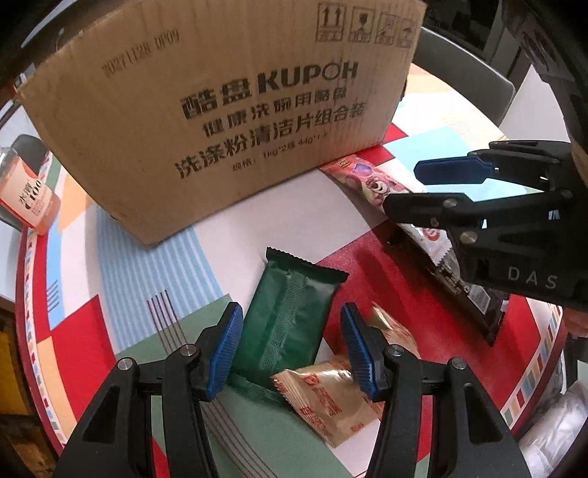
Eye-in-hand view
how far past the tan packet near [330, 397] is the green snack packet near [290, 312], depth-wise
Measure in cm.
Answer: about 3.4 cm
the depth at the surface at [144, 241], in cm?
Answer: about 13.8 cm
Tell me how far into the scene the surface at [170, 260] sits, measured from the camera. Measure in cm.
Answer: about 15.0 cm
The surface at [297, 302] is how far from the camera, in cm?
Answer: about 13.1 cm
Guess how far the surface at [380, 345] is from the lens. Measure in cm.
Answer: about 8.1 cm
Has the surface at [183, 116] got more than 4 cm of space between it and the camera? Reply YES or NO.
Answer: YES
